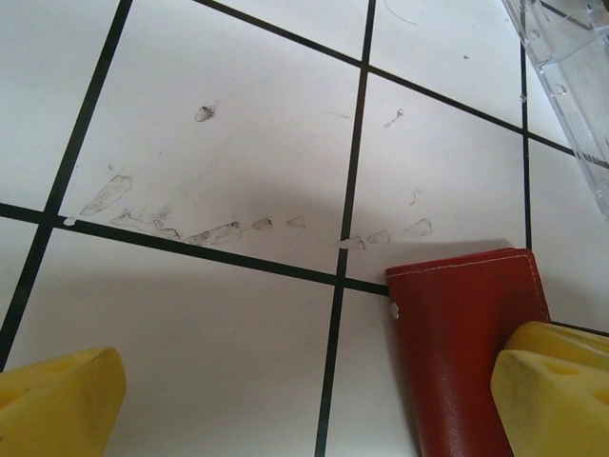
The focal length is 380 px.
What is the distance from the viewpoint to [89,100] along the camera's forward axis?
12.6 cm

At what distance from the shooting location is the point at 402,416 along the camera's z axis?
0.141 m

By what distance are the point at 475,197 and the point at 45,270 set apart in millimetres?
175

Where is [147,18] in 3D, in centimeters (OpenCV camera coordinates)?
(-5.8, -8.0, 14.0)

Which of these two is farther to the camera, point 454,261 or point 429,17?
point 429,17

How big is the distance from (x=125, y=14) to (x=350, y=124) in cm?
9.6

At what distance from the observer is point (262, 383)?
0.413ft

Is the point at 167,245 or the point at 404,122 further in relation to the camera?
the point at 404,122

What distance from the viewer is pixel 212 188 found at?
0.134 meters

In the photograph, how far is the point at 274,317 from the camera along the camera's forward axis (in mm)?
132

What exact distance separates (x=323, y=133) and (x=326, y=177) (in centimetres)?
1.9

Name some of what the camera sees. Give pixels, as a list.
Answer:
- clear rack [571, 86]

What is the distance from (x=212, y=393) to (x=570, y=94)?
253 millimetres

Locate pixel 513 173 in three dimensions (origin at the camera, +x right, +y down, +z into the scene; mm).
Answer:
(108, -29, 192)

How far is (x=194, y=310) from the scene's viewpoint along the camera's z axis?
12.3 centimetres

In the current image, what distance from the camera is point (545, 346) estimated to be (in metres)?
0.128

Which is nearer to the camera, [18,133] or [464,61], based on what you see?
[18,133]

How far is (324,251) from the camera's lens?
0.475 feet
